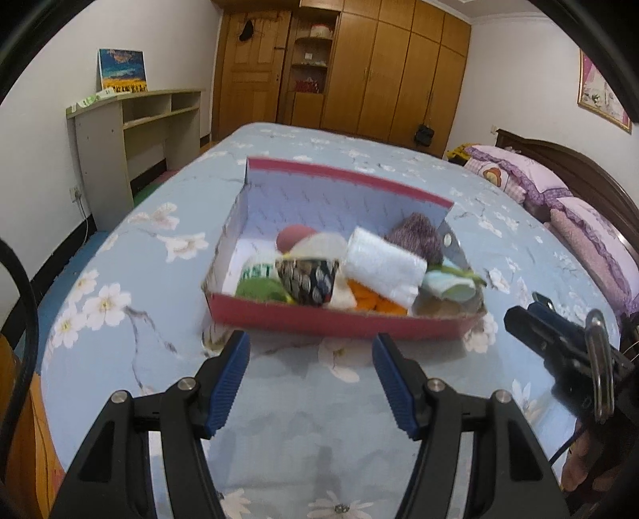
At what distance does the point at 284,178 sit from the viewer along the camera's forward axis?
0.912 feet

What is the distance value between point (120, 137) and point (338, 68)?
7.602ft

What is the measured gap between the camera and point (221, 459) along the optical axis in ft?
0.43

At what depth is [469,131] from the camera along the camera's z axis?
78.56 inches

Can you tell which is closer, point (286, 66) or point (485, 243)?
point (485, 243)

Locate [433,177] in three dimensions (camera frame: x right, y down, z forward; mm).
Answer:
(487, -374, 818)

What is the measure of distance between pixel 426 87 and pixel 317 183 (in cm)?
302.4

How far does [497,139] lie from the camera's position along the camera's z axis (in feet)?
5.11

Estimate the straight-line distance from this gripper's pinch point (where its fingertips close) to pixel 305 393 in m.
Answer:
0.08

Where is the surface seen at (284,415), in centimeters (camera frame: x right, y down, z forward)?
(-1.9, 11.0, 16.6)

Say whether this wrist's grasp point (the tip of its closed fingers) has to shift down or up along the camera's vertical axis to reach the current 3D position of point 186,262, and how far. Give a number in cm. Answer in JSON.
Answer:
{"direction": "up", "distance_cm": 4.7}

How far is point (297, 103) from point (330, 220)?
280.2 cm

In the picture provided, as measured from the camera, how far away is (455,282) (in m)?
0.21

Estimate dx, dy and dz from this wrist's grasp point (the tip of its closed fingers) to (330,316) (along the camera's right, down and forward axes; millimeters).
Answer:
(17, 0, 62)

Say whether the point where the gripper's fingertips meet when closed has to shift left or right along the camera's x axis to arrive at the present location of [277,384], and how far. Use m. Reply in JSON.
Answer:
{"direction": "left", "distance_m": 0.025}

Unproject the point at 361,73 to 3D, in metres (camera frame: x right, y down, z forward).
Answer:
(0.570, -2.189, 1.974)

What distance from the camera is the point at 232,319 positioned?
205mm

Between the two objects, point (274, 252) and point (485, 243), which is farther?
point (485, 243)

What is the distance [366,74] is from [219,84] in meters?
1.89

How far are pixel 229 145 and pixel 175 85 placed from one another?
72.77 inches

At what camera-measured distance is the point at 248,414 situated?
16.1 cm

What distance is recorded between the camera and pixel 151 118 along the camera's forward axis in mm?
959

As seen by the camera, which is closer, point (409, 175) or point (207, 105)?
point (409, 175)

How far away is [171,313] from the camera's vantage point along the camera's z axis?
0.20 metres

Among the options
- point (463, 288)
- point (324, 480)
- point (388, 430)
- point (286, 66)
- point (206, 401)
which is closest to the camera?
point (206, 401)

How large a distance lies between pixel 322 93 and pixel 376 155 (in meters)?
2.08

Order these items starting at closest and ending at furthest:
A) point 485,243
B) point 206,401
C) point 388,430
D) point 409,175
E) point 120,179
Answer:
point 206,401
point 388,430
point 485,243
point 409,175
point 120,179
